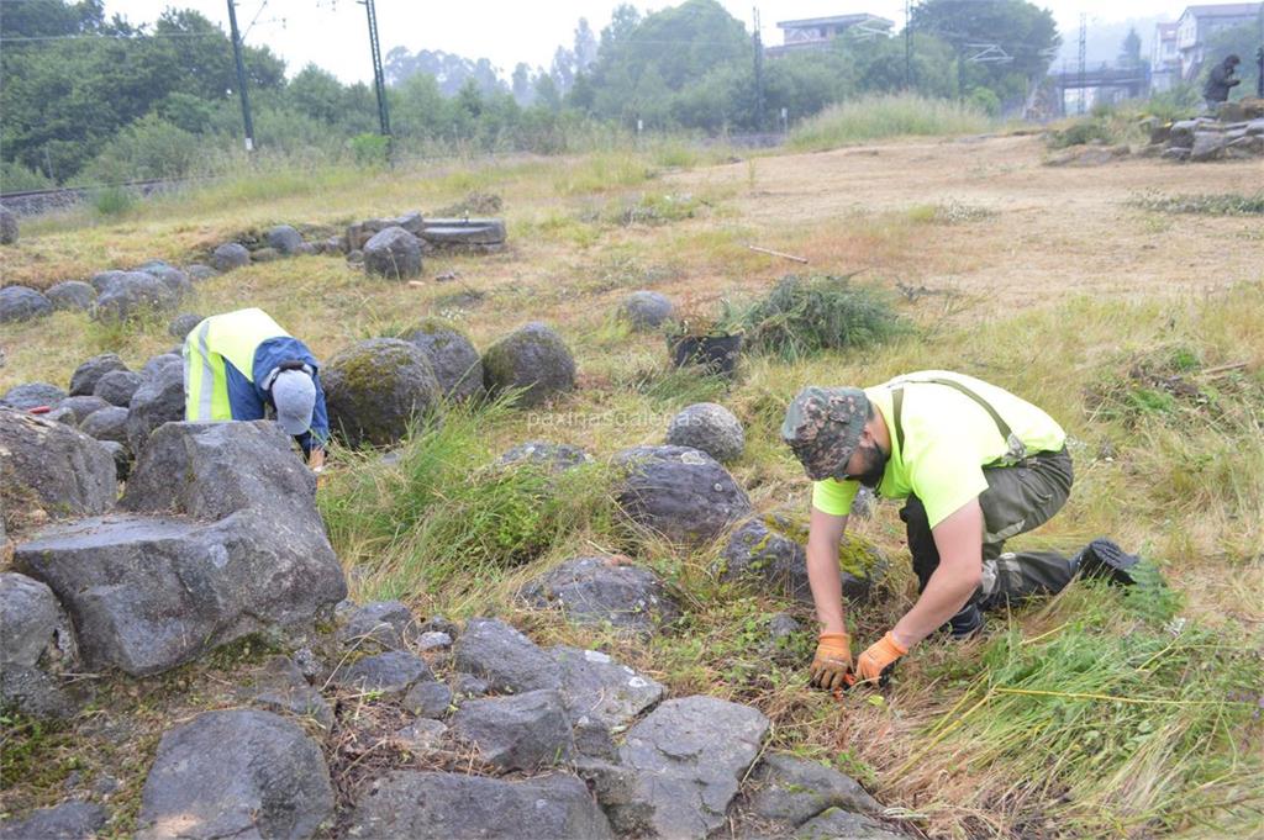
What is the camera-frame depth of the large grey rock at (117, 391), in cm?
669.5
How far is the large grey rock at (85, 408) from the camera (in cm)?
627.0
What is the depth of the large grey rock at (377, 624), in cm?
296.1
